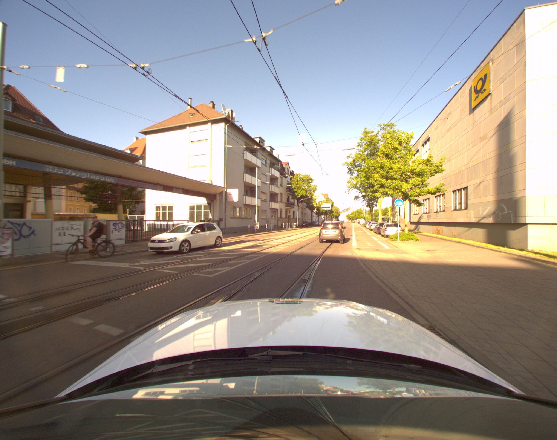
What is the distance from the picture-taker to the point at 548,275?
5876 mm

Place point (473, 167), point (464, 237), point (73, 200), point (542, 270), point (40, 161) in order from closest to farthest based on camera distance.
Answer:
point (542, 270), point (40, 161), point (473, 167), point (464, 237), point (73, 200)

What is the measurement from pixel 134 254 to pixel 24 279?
176 inches

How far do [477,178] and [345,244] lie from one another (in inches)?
395

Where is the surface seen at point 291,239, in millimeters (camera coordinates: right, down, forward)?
(770, 1617, 16839)

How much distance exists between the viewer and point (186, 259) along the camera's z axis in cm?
798

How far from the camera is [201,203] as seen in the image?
23752 millimetres

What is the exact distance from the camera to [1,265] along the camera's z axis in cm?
694

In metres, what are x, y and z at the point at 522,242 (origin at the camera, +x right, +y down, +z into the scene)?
(12.06, 1.16, 10.45)

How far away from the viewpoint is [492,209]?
41.2 feet

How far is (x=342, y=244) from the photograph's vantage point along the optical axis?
1361 centimetres

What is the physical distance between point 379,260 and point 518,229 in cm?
881

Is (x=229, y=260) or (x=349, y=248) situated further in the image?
(x=349, y=248)

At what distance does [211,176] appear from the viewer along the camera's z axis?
76.2 ft

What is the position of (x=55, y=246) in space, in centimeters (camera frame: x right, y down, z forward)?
(-1057, 128, 974)

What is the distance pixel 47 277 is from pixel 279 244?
983 cm

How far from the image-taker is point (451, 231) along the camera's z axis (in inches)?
715

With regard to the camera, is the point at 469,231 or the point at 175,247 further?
the point at 469,231

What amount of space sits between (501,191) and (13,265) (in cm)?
2199

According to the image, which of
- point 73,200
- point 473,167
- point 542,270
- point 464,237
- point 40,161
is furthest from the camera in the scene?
point 73,200

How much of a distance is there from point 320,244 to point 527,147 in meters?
11.2

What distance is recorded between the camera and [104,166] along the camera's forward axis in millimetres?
12086

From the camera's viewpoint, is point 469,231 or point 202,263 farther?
point 469,231
